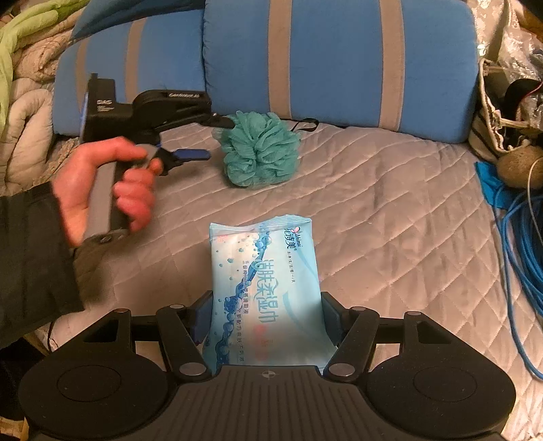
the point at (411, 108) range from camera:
15.0 in
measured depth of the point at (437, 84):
13.0 in
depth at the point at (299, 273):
5.5 in
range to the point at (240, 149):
13.4 in
